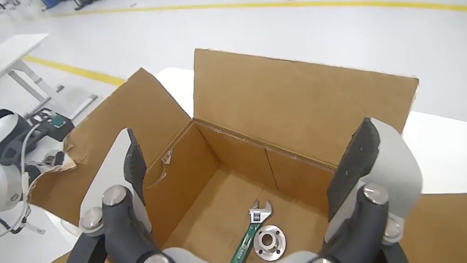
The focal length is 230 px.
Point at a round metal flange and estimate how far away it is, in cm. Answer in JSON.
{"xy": [271, 238], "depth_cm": 38.3}
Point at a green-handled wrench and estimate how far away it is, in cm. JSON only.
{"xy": [247, 238], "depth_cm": 39.1}
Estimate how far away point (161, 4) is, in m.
2.997
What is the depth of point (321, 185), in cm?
32.1
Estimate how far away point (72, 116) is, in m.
1.849
